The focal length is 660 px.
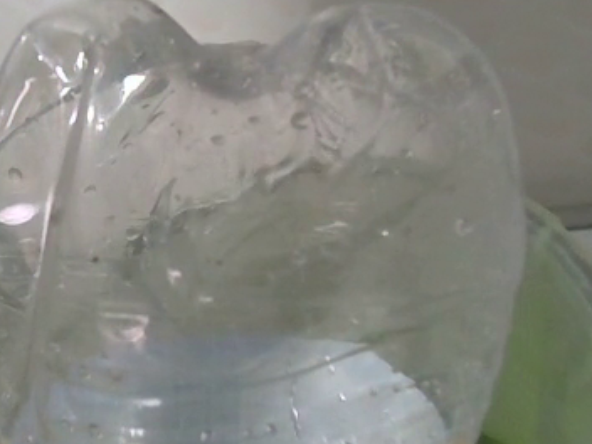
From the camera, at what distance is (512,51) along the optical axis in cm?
49.2

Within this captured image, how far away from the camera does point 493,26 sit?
1.566 feet

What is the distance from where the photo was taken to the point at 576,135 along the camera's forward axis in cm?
54.9

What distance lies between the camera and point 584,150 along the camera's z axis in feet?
1.837

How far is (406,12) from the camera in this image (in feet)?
1.561

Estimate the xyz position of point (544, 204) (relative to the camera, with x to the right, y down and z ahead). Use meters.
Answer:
(0.221, -0.016, 0.619)

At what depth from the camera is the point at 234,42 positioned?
51.6 centimetres

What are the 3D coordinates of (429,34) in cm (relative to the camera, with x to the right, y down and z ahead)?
(9.4, -13.3, 48.3)

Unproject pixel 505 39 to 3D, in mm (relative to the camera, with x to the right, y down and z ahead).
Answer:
(147, -129, 485)

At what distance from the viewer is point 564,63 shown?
0.495 metres

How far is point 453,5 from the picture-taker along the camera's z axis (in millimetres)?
469

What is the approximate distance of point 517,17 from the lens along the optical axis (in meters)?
0.469
